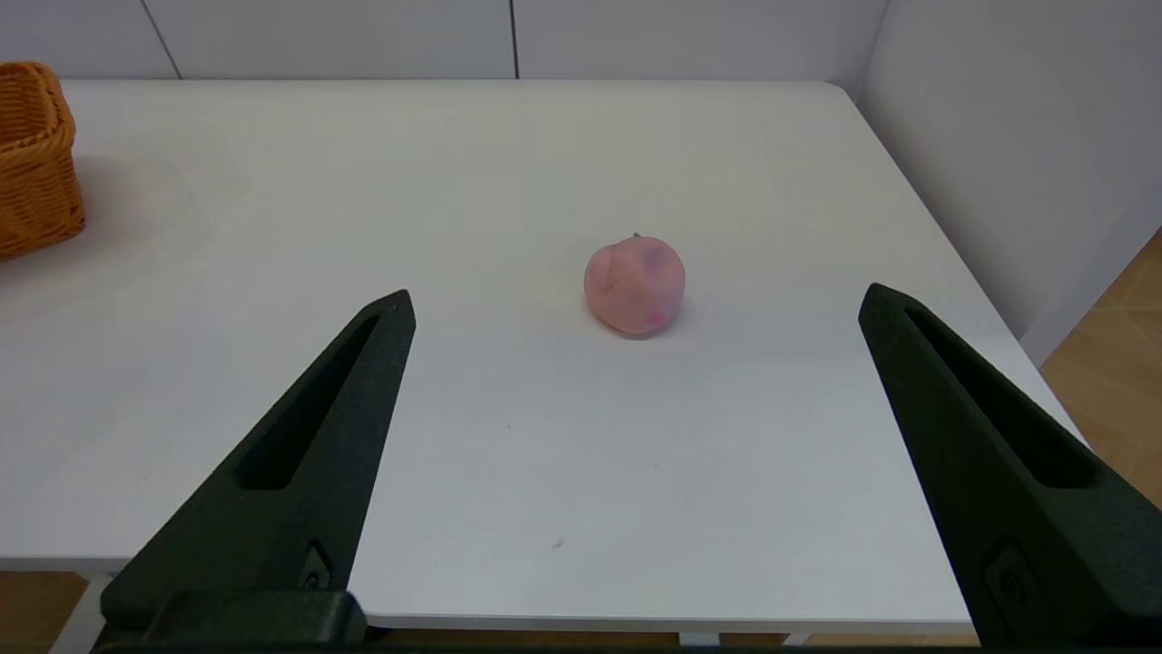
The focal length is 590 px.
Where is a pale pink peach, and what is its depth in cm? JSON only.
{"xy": [635, 273], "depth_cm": 36.3}
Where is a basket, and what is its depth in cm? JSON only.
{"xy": [42, 212], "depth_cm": 45.5}
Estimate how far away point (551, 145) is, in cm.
58.3
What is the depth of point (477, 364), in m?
0.381
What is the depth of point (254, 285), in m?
0.444
